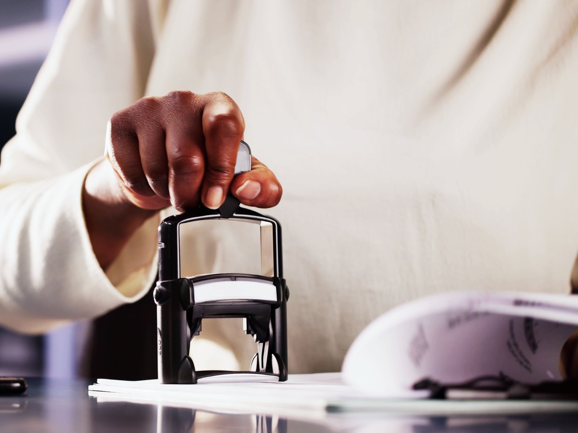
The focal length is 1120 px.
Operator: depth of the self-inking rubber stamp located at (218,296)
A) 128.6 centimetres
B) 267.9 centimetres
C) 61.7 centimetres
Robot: C
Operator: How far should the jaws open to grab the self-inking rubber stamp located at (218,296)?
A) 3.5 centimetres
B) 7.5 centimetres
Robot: B
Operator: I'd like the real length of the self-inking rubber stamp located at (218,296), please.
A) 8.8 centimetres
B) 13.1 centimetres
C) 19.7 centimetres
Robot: B
